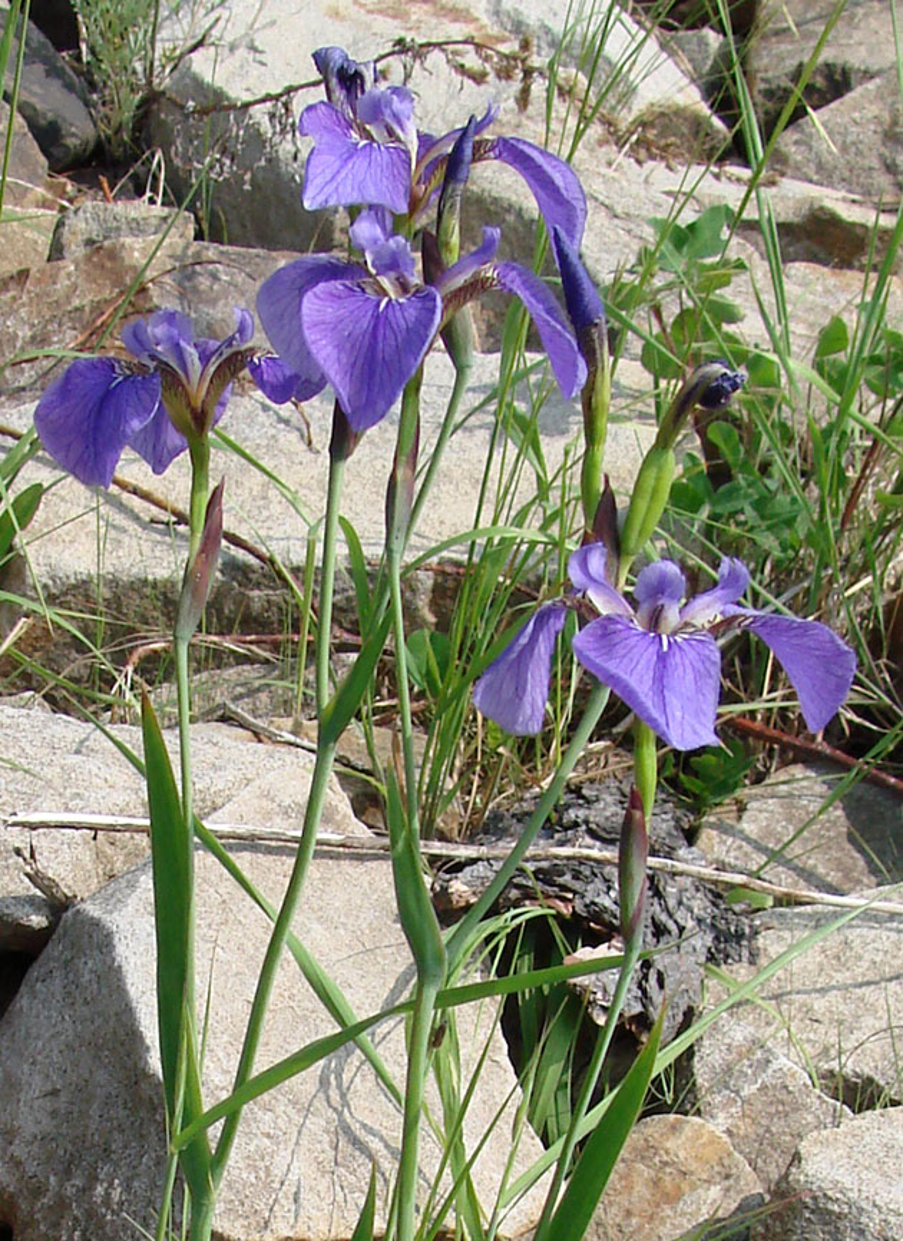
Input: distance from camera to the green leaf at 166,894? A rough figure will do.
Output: It's about 441 millimetres away.
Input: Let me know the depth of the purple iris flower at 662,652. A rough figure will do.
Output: It's about 406 millimetres away.
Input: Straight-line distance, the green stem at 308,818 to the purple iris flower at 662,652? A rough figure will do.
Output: They're about 85 millimetres apart.
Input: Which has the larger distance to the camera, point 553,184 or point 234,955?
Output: That's point 234,955.
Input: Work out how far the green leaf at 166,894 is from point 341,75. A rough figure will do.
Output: Close to 190 millimetres.
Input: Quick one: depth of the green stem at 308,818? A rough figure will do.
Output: Approximately 432 millimetres.
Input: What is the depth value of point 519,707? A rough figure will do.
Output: Around 432 millimetres.
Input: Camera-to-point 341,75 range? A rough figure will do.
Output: I'd estimate 466 millimetres.
